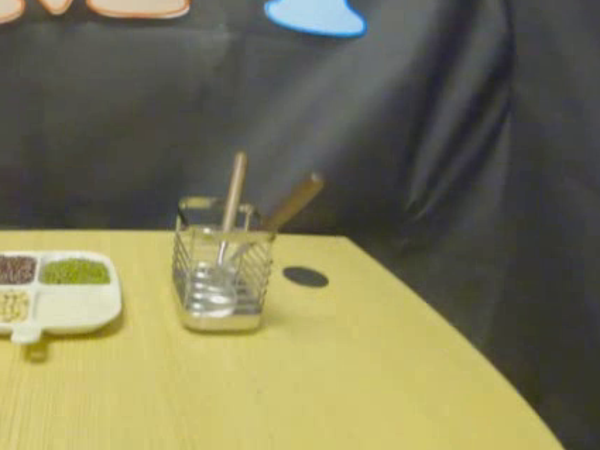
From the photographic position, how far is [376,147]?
2.434 feet

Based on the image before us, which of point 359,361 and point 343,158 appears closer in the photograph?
point 359,361

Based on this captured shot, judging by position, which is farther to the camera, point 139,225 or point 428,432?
point 139,225

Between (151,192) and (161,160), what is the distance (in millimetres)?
61

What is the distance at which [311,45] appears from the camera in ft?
2.25

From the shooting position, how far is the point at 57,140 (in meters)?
0.62

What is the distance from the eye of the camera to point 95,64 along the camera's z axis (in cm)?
60.0

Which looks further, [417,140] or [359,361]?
[417,140]

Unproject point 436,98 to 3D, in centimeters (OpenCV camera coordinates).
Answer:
(26.8, -25.6, 77.3)

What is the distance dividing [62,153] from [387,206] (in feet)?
1.73

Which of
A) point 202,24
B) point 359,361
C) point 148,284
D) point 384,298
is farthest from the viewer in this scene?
point 202,24

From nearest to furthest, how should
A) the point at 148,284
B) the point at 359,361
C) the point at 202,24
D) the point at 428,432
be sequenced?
1. the point at 428,432
2. the point at 359,361
3. the point at 148,284
4. the point at 202,24

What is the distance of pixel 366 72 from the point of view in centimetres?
70.9

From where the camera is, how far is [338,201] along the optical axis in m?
0.75

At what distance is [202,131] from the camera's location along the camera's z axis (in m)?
0.68

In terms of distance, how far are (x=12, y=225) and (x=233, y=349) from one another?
48.7cm

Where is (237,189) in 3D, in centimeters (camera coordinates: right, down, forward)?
(-6.1, -4.0, 46.4)

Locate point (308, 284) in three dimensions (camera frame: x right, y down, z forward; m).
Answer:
(0.010, 0.076, 0.533)

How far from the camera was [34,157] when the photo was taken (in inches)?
24.08

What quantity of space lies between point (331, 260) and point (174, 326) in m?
0.28

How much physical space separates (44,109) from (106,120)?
95mm

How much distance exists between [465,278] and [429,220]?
0.431 feet

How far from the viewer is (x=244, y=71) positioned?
0.67 meters
